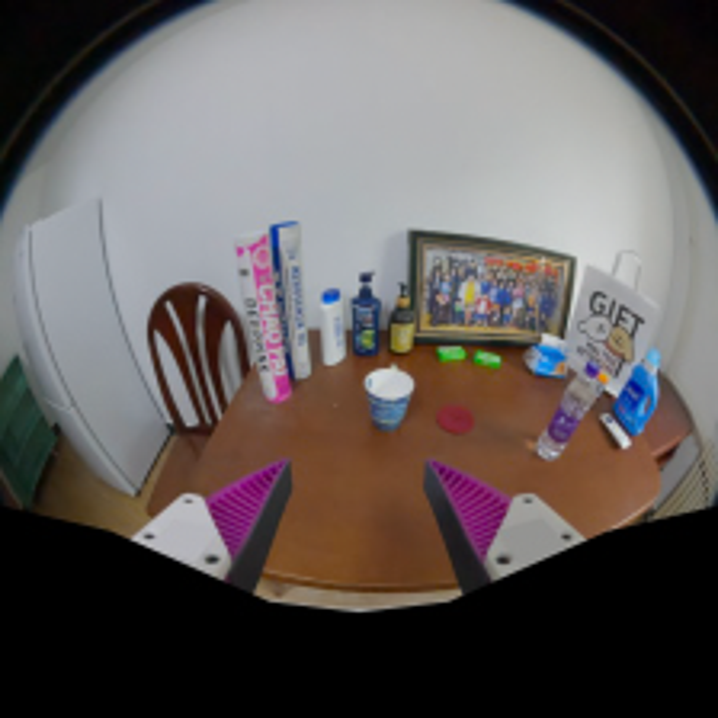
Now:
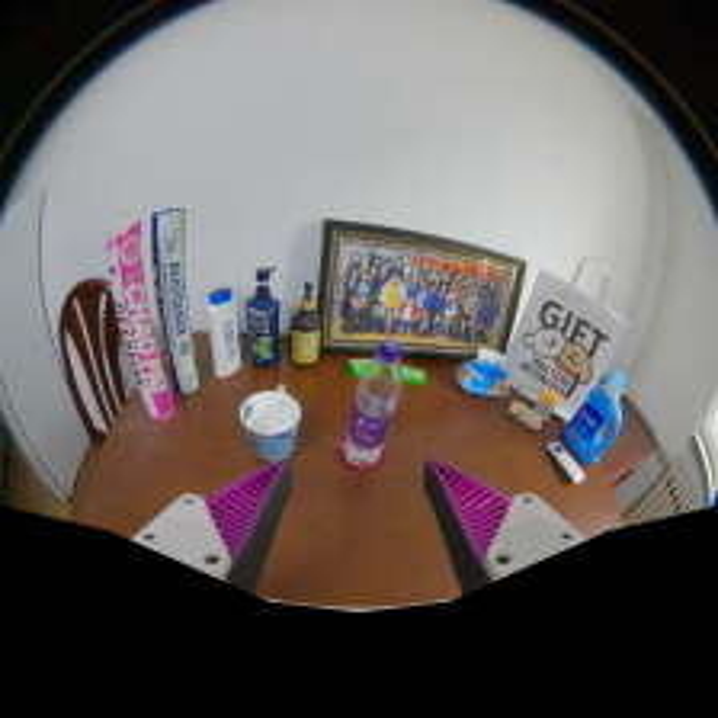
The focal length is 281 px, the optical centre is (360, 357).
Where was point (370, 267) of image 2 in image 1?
[450, 269]
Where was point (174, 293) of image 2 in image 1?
[295, 293]
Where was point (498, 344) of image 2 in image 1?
[558, 331]
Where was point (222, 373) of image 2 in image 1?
[331, 361]
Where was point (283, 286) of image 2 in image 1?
[380, 287]
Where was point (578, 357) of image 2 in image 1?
[622, 339]
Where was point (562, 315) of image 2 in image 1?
[607, 303]
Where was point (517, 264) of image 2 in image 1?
[568, 260]
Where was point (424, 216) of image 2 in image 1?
[489, 223]
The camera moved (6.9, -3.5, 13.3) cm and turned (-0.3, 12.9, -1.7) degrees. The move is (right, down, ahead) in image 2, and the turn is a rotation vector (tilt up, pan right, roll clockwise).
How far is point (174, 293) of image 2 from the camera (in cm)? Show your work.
Match in image 1: (295, 293)
Lens distortion: too large to triangulate
Depth by eye: about 41.5 cm
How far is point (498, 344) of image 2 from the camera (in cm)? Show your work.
Match in image 1: (558, 331)
Lens distortion: too large to triangulate
Depth by eye: about 83.2 cm
